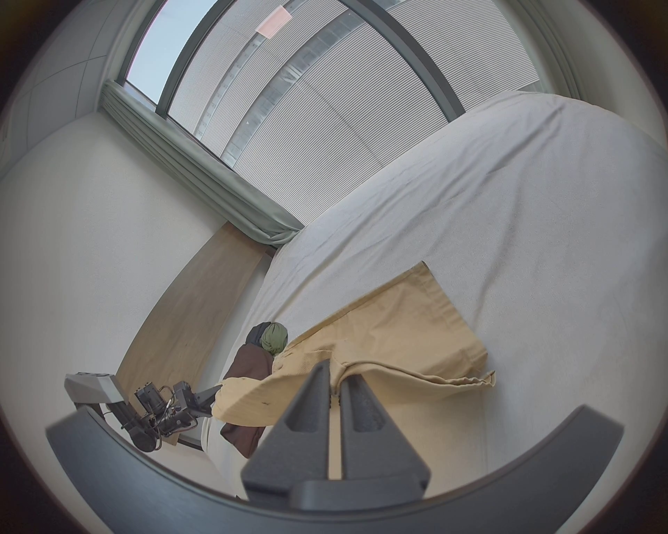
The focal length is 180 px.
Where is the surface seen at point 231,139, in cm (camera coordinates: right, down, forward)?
(-72.6, -90.6, 100.8)

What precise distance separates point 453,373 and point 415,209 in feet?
1.424

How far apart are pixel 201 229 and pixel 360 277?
124.4 centimetres

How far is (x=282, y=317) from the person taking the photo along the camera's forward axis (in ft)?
2.216

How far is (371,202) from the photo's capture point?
743 mm

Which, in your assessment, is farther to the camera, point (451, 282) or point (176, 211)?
point (176, 211)

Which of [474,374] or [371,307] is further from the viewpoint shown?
[371,307]

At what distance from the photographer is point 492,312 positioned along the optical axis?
20.4cm

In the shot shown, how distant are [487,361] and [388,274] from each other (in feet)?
0.892

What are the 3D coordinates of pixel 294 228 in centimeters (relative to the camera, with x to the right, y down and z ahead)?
(-30.3, -30.4, 136.8)

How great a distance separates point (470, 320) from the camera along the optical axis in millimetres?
223

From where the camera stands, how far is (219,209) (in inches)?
46.59

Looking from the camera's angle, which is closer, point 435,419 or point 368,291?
point 435,419

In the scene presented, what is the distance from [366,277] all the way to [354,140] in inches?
38.26

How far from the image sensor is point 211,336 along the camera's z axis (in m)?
0.858

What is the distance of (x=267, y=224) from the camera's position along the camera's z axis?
1295 millimetres

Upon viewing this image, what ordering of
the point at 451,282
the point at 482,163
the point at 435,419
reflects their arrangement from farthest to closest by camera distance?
the point at 482,163 > the point at 451,282 > the point at 435,419

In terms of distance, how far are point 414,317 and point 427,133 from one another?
1.176 m

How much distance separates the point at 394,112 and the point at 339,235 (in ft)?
2.811

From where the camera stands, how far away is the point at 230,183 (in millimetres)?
1079

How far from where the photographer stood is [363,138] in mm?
969

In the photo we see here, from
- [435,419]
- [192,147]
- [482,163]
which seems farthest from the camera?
[192,147]

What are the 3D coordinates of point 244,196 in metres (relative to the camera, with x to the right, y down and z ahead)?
(-0.626, -0.504, 1.147)
